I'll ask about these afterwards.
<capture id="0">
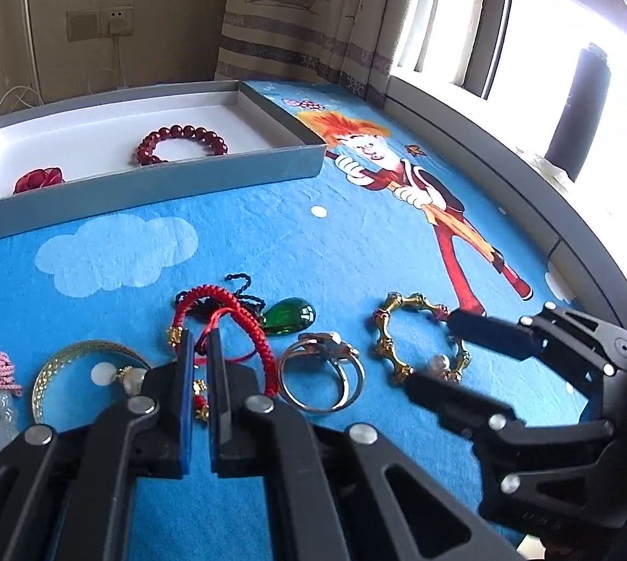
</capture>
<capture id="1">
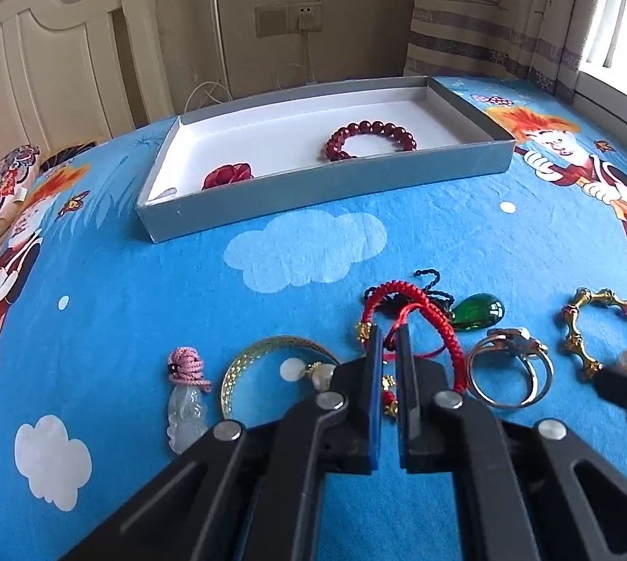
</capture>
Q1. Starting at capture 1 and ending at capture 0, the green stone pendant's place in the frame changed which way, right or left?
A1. Left

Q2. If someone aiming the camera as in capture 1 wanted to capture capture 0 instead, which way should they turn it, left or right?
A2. Right

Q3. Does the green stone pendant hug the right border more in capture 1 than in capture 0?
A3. Yes

